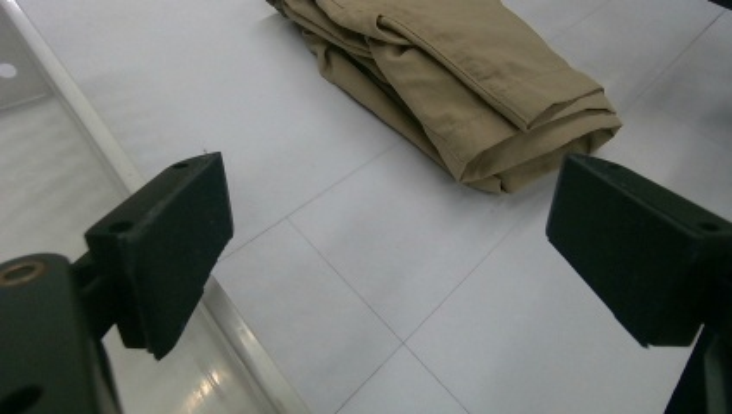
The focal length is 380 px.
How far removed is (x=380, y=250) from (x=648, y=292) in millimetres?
145

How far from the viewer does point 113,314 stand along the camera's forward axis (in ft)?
0.214

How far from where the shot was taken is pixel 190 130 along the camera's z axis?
23.7 centimetres

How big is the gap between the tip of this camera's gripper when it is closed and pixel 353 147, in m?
0.144

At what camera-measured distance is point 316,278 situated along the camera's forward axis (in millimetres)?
193

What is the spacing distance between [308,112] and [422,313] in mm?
154

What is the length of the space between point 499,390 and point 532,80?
0.160 metres

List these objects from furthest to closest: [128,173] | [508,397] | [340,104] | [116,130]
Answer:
[340,104]
[116,130]
[508,397]
[128,173]

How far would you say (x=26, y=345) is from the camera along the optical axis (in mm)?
48

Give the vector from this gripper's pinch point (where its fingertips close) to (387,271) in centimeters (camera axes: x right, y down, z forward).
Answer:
(0.7, 3.9, 9.3)

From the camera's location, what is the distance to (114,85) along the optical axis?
24.9 cm

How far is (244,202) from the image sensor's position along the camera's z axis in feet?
0.696

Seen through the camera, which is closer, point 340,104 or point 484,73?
point 484,73

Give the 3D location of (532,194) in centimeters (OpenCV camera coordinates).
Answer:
(10.9, -0.9, 24.5)

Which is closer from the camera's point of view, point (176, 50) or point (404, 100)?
point (404, 100)

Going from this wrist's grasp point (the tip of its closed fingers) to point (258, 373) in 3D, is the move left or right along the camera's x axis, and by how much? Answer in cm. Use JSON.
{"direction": "left", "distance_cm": 3.1}

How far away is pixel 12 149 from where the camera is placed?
0.210 m

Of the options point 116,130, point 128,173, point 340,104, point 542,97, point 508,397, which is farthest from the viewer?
point 340,104

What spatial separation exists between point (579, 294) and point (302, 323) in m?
0.152

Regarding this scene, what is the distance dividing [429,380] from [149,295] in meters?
0.142

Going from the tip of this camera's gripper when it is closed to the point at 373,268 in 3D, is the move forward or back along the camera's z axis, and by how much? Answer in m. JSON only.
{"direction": "forward", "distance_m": 0.093}

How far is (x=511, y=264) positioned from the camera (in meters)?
0.213

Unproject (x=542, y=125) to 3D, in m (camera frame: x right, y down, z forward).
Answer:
(0.100, -0.047, 0.211)

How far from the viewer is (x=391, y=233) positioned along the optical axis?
0.214 meters

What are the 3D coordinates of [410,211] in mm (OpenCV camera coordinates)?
(26, 2, 224)

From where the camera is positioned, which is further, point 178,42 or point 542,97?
point 178,42
